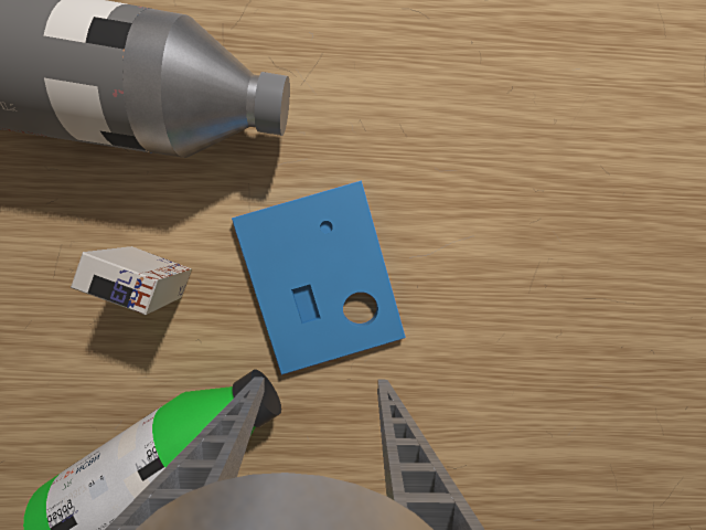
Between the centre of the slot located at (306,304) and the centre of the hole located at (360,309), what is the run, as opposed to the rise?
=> about 3.4 centimeters
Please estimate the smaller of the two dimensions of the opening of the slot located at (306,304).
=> about 1.2 centimeters
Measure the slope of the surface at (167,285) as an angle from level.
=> about 90 deg
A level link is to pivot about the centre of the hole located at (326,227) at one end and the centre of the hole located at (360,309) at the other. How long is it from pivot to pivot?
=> about 5.5 centimeters
